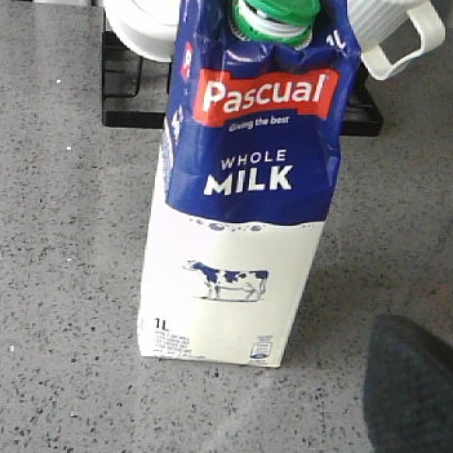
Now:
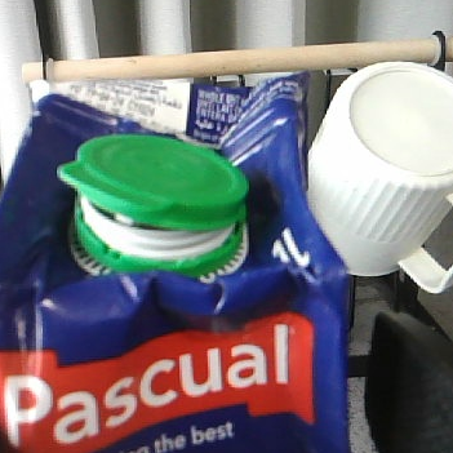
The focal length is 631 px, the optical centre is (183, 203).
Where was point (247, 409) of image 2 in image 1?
[296, 111]
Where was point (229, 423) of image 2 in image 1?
[287, 117]
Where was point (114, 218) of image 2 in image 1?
[256, 13]
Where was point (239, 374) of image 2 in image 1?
[297, 95]
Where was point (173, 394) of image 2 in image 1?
[268, 99]
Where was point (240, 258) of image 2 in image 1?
[308, 41]
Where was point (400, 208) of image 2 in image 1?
[373, 14]
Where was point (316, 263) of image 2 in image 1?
[348, 48]
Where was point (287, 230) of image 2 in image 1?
[335, 30]
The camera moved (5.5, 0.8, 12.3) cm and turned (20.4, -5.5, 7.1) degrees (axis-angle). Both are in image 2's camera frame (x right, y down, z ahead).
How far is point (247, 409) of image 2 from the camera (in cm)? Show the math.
Same point in image 1: (296, 111)
Lens distortion: small
Without the rotation = (296, 111) rotated by (-20.4, 5.5, -7.1) degrees = (363, 321)
Disparity in x = 363 - 247 = 116 px
Pixels from centre = 363 - 183 = 180 px
Depth = (focal length × move right - pixels from centre × move ahead) / disparity = (631 × 5.5 - 180 × 12.3) / 116 = (3470.5 - 2214) / 116 = 1256.5 / 116 = 10.8 cm
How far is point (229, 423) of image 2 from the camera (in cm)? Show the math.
Same point in image 1: (287, 117)
Lens distortion: small
Without the rotation = (287, 117) rotated by (-20.4, 5.5, -7.1) degrees = (355, 328)
Disparity in x = 355 - 229 = 126 px
Pixels from centre = 355 - 183 = 172 px
Depth = (focal length × move right - pixels from centre × move ahead) / disparity = (631 × 5.5 - 172 × 12.3) / 126 = (3470.5 - 2115.6) / 126 = 1354.9 / 126 = 10.8 cm
